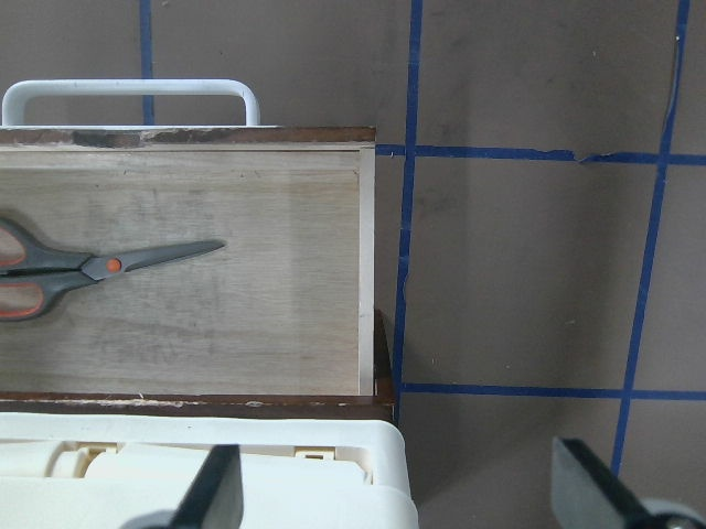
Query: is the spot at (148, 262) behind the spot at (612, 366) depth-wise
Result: no
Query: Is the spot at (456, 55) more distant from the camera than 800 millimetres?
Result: no
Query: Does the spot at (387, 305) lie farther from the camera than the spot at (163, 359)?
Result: yes
